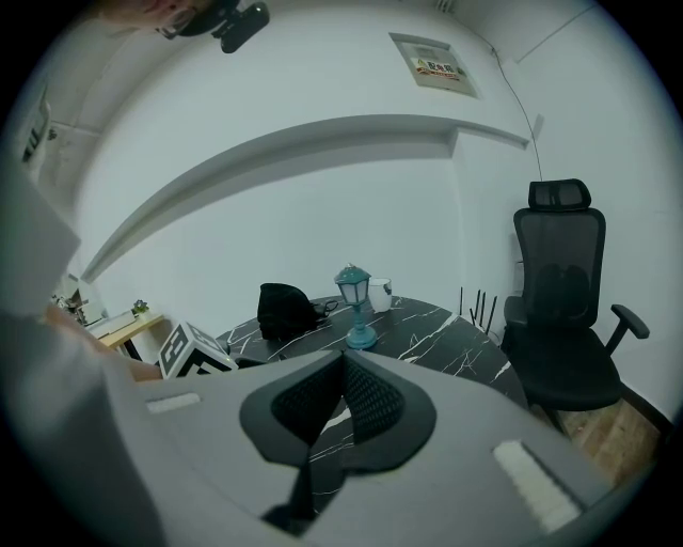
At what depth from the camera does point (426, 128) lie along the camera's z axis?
0.604 meters

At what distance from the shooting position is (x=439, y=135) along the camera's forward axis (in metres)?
0.645

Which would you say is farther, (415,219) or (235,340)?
(415,219)

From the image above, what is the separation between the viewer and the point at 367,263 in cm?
78.8

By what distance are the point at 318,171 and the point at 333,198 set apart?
0.497ft

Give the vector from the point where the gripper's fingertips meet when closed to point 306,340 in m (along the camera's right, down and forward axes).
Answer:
(-0.089, 0.129, 0.292)

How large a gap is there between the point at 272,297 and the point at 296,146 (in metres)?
0.711

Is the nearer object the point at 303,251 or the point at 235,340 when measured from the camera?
the point at 235,340

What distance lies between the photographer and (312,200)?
28.42 inches

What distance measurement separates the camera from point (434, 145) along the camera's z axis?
66.5cm

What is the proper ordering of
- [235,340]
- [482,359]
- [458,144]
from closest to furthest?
[482,359] < [235,340] < [458,144]

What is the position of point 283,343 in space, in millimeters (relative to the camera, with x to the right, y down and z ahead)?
(-161, 194, 396)

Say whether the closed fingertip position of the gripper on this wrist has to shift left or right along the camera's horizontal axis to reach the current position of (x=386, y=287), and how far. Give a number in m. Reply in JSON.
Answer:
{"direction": "right", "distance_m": 0.134}

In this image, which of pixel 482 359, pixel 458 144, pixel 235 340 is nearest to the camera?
pixel 482 359

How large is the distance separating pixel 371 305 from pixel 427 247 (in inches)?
19.71

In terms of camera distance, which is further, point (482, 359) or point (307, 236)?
point (307, 236)

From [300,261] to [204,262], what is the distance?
59.6 centimetres

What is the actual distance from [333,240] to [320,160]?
1.303ft

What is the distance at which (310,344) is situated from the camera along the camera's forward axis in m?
0.378

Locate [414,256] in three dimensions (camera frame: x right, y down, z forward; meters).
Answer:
(0.365, -0.071, 0.786)

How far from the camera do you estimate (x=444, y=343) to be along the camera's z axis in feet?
0.945

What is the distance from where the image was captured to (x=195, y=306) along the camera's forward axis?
0.822 metres

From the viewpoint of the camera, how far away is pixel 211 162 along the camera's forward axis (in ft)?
1.806

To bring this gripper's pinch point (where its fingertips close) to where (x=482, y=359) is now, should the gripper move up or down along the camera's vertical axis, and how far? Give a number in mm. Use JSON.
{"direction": "down", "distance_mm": 107}

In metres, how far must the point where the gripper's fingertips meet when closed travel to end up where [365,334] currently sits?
0.263

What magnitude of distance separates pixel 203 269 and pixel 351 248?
2.859 feet

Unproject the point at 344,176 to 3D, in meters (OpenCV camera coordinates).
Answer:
(0.003, -0.446, 0.702)
